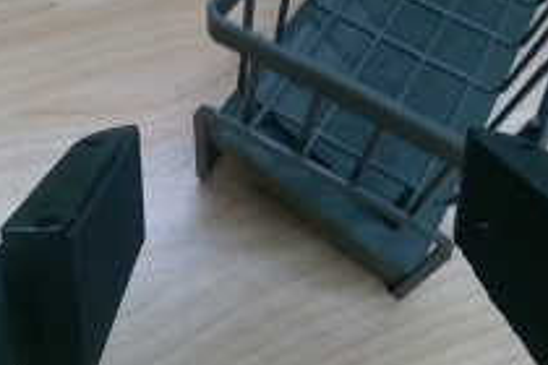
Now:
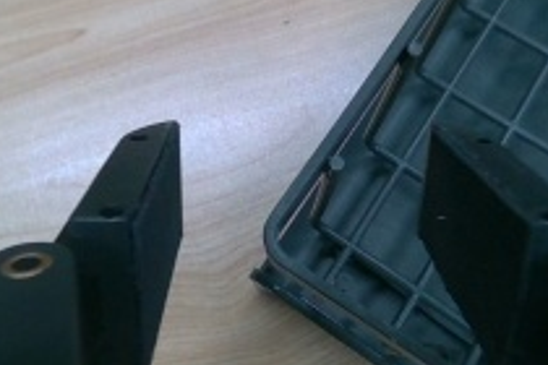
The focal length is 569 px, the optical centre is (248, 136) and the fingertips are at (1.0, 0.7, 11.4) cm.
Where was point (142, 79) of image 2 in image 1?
[103, 38]
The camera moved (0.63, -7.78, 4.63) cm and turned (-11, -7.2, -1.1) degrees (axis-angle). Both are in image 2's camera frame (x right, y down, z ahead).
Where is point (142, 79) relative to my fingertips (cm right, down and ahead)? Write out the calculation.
In image 1: (103, 38)
Lens distortion: small
Without the rotation = (103, 38) rotated by (11, 7.2, 1.1) degrees = (175, -78)
Disparity in y = -78 - 79 = -157 px
Pixels from centre = -78 - 136 = -214 px
Depth = (focal length × move down - pixels from centre × move ahead) / disparity = (569 × (-7.78) - (-214) × 4.63) / (-157) = (-4426.82 - (-990.82)) / (-157) = -3436 / (-157) = 21.9 cm
Right of the camera = (x - centre x) × depth / focal length = (142 - 248) × 21.9 / 569 = -4.1 cm
Down from the camera = (y - centre y) × depth / focal length = (79 - 136) × 21.9 / 569 = -2.2 cm
Offset = (right, down, depth) - fingertips = (-4.1, -2.2, 21.9) - (1.0, 0.7, 11.4) = (-5.1, -2.9, 10.5) cm
Between the fingers? no
